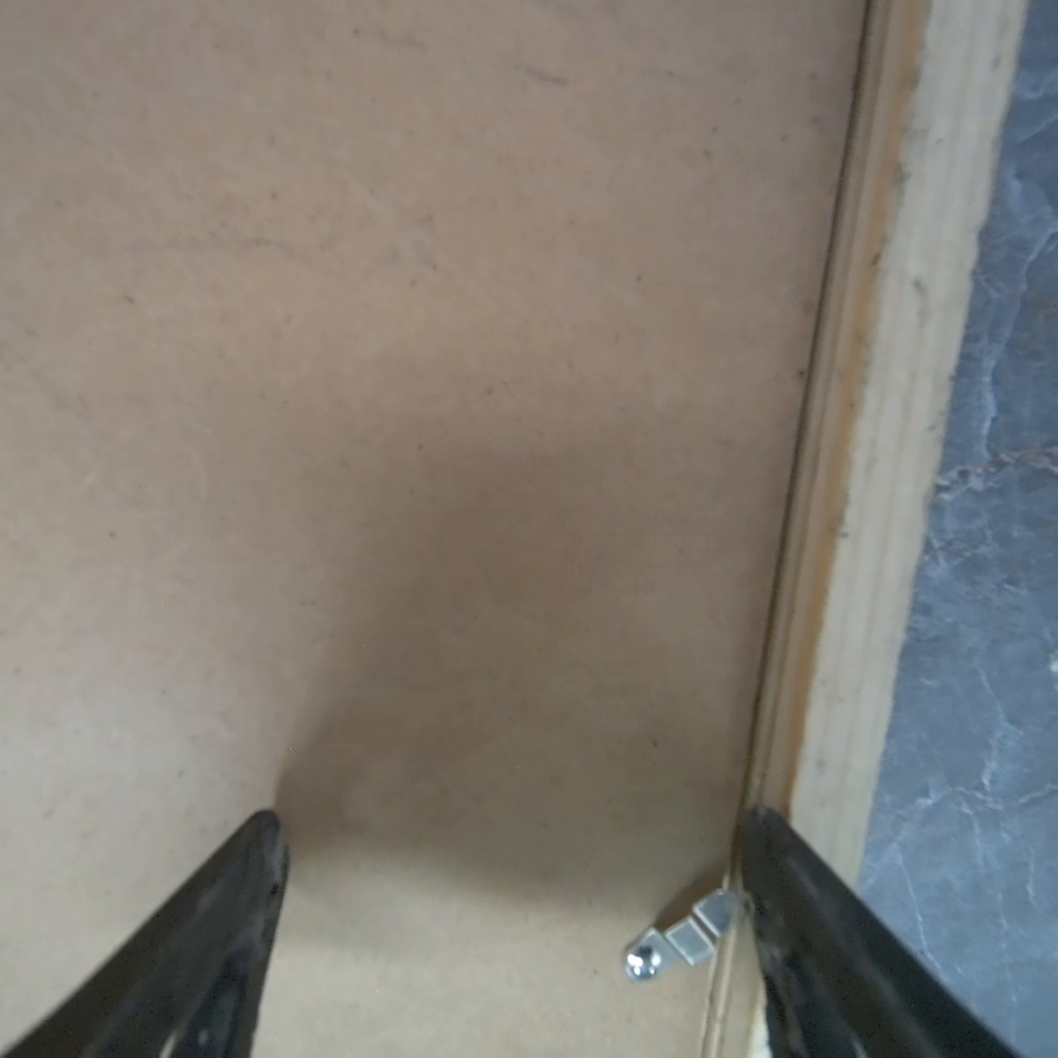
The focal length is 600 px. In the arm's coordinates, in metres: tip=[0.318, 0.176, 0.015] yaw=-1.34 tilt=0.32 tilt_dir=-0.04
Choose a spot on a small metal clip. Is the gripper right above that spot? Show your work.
Small metal clip: at (681, 935)
Going straight down, the gripper lands at: (501, 802)
Offset right in the picture ≈ 0.033 m
Offset up in the picture ≈ -0.027 m
Picture right, in the arm's axes = (cos(yaw), sin(yaw)) = (cos(-1.34), sin(-1.34)) = (0.229, -0.973)
Picture up, in the arm's axes = (-sin(yaw), cos(yaw)) = (0.973, 0.229)
Move = offset right × picture right + offset up × picture up = 0.033 × (0.229, -0.973) + (-0.027) × (0.973, 0.229) = (-0.019, -0.038) m
Target = tip + move = (0.318, 0.176) + (-0.019, -0.038) = (0.299, 0.138) m
Distance to move = √((-0.019)² + (-0.038)²) = 0.042 m
Lined up (within 0.02 m)? 0.042 ≥ 0.02, so no
